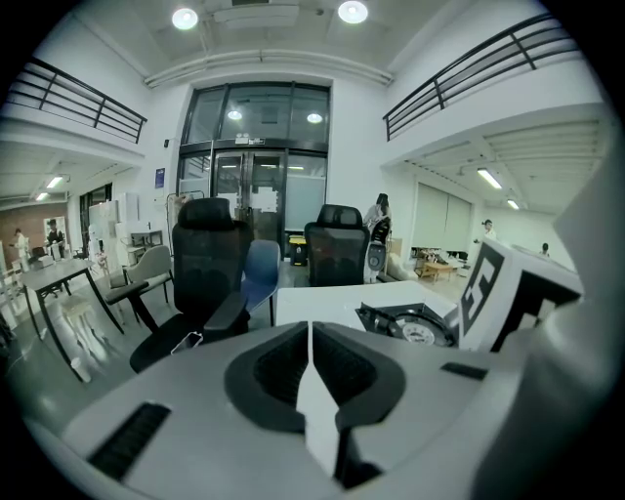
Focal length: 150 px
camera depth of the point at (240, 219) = 299.7 centimetres
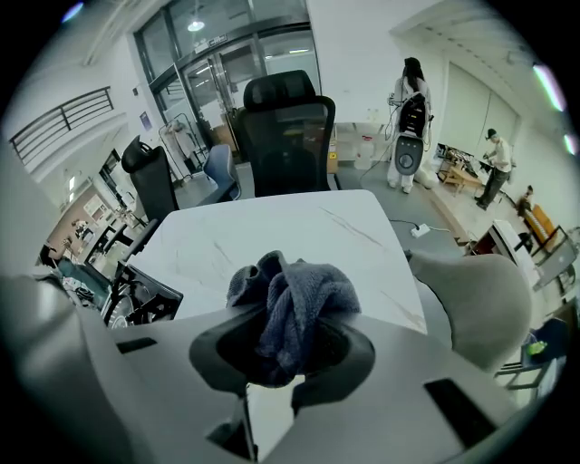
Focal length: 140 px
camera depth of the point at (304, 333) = 7.1 centimetres
